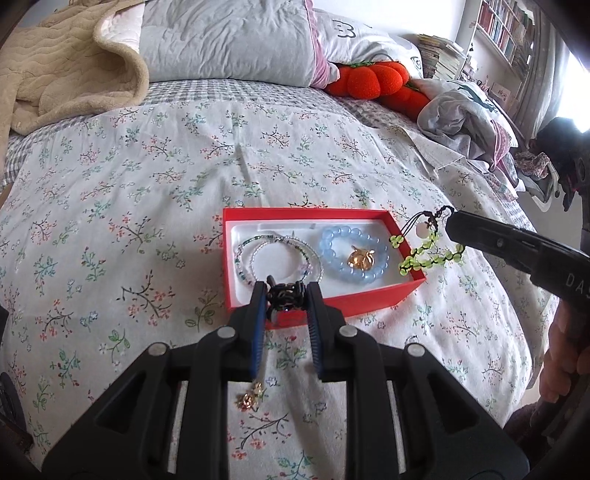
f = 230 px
Operator: which is deeper the floral bedspread near (147, 191) or the spot at pixel (350, 133)
Use a full sentence.
Robot: Checking the floral bedspread near (147, 191) against the spot at pixel (350, 133), the farther from the camera turns out to be the spot at pixel (350, 133).
Operator: Camera distance of the spot at pixel (241, 342)? Use a full sentence.
Robot: The spot at pixel (241, 342) is at a depth of 75 millimeters.
Operator: what depth is the black clip near (285, 293) at
Use a full sentence.
Robot: The black clip near (285, 293) has a depth from the camera of 116 millimeters.
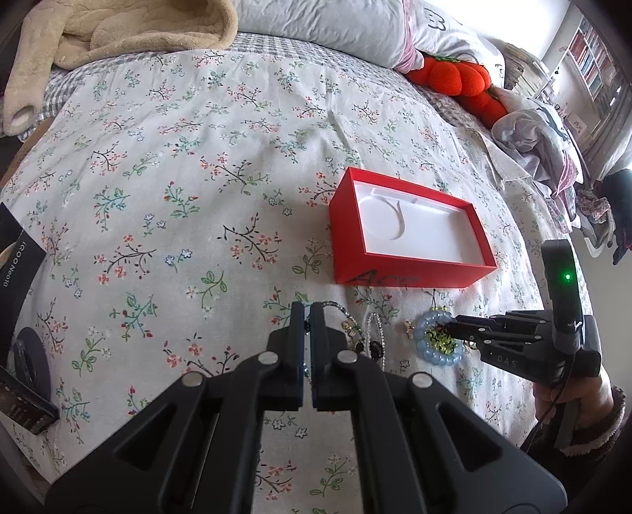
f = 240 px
Operator: which is deeper the orange plush near (454, 75) or the spot at pixel (292, 68)
Use a full sentence.
Robot: Checking the orange plush near (454, 75) against the spot at pixel (292, 68), the farther from the camera turns out to be the orange plush near (454, 75).
Operator: Camera distance of the open red box near (399, 266)? Use a full sentence.
Robot: The open red box near (399, 266) is at a depth of 185 millimeters.
Operator: what depth is the small gold charm near (409, 328) at
Use a full sentence.
Robot: The small gold charm near (409, 328) has a depth from the camera of 206 millimeters.
